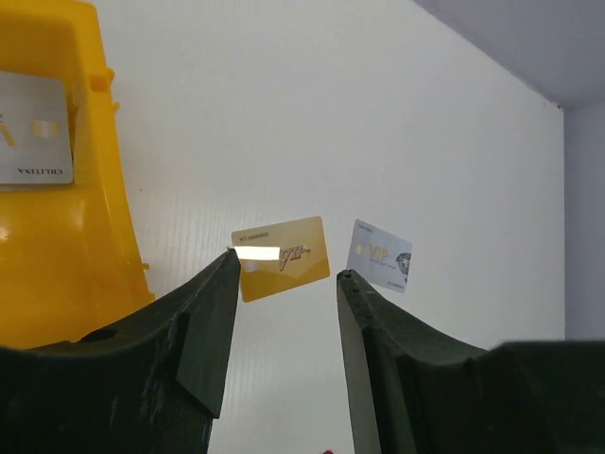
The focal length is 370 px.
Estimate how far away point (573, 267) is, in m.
0.654
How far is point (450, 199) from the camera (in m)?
0.438
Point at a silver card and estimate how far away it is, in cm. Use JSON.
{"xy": [34, 123], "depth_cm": 18.4}
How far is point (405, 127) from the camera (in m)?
0.395
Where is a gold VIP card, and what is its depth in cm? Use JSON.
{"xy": [282, 255], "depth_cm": 29.8}
